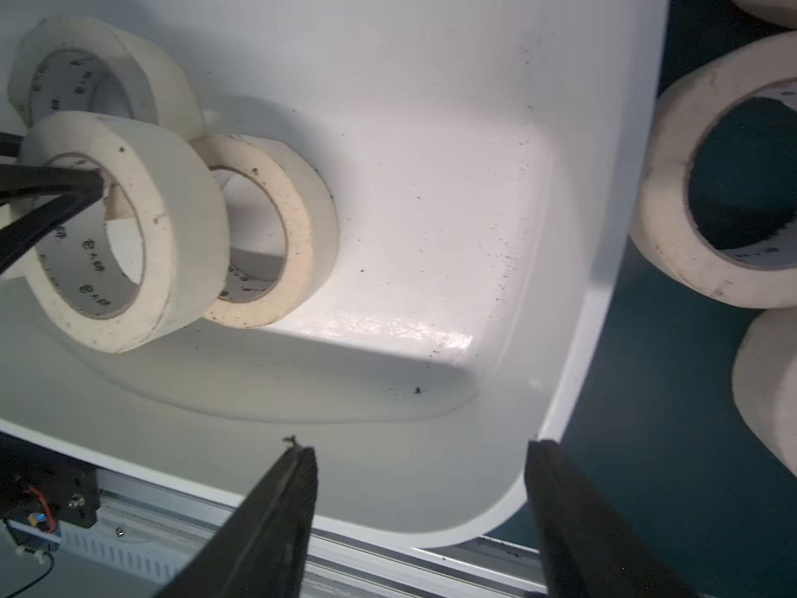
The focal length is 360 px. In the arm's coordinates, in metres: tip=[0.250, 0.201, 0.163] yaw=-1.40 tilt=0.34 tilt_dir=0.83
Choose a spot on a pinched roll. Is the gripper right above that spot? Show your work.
Pinched roll: pixel (175, 221)
Going straight down, the gripper lands at: (461, 306)
Offset right in the image ≈ -0.136 m
Offset up in the image ≈ 0.055 m
Image right, in the arm's axes = (cos(yaw), sin(yaw)) = (cos(-1.40), sin(-1.40)) = (0.170, -0.985)
Image up, in the arm's axes = (-sin(yaw), cos(yaw)) = (0.985, 0.170)
Move = offset right × image right + offset up × image up = -0.136 × (0.170, -0.985) + 0.055 × (0.985, 0.170) = (0.031, 0.143) m
Goal = tip + move = (0.250, 0.201) + (0.031, 0.143) = (0.281, 0.344) m
Length of the move = √(0.031² + 0.143²) = 0.146 m
Lined up (within 0.02 m)? 0.146 ≥ 0.02, so no
